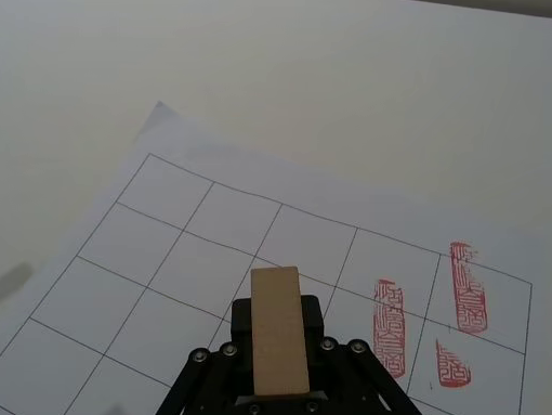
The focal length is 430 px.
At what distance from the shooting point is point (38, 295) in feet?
0.67

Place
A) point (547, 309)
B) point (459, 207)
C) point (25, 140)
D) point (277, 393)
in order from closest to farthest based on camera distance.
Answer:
1. point (277, 393)
2. point (547, 309)
3. point (459, 207)
4. point (25, 140)

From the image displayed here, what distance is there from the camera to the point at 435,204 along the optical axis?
8.49 inches

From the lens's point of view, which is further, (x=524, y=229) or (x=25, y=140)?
(x=25, y=140)

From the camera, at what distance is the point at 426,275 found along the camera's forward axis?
20.1cm

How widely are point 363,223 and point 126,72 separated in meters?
0.17

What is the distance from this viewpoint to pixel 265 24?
0.889 feet

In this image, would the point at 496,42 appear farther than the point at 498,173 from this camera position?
Yes

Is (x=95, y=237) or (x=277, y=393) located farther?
(x=95, y=237)

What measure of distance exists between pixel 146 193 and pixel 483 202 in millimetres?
173

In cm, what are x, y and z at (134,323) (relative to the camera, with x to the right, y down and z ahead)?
(-6.6, 5.4, 19.7)

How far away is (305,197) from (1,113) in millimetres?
196

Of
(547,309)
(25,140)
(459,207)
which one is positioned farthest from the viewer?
(25,140)

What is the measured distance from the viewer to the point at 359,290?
0.20 meters

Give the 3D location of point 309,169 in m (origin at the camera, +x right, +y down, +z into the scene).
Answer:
(0.017, -0.020, 0.227)

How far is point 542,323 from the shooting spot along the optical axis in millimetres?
190

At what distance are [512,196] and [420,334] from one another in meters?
0.09

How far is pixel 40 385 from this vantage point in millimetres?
186

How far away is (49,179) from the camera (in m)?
0.23

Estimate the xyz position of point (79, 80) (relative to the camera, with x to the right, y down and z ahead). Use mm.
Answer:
(-124, -80, 264)

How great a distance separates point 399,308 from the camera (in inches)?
7.69

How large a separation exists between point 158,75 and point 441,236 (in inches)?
7.42

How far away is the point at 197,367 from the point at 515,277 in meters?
0.15
